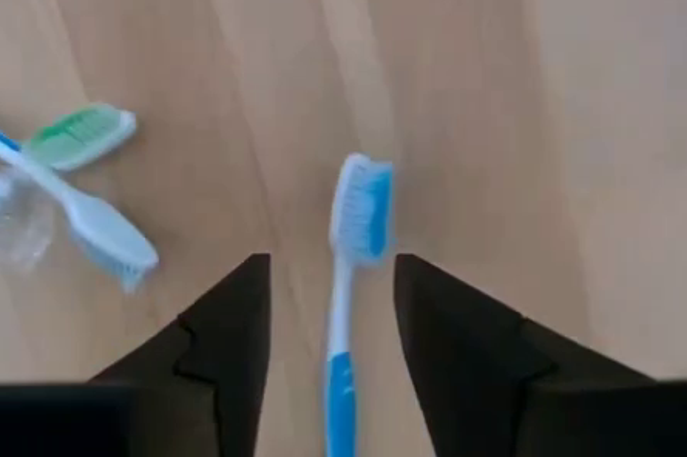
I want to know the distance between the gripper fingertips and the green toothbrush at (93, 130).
Estimated at 9.5 cm.
